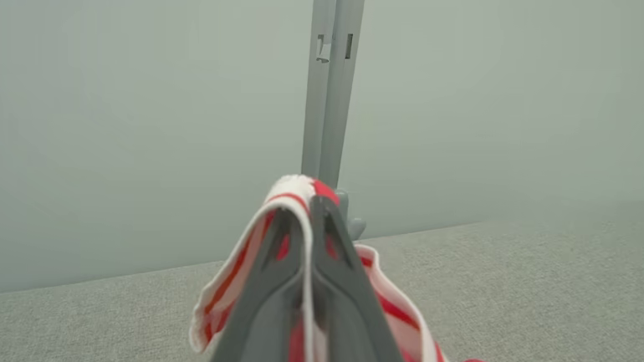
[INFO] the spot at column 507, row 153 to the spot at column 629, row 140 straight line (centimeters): 29.0
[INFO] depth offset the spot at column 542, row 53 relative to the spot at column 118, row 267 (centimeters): 7.8
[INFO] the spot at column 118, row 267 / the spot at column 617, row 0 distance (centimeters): 75.1
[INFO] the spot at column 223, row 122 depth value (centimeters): 44.7
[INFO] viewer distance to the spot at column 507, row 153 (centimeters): 63.0
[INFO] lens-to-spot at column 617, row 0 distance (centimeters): 57.2
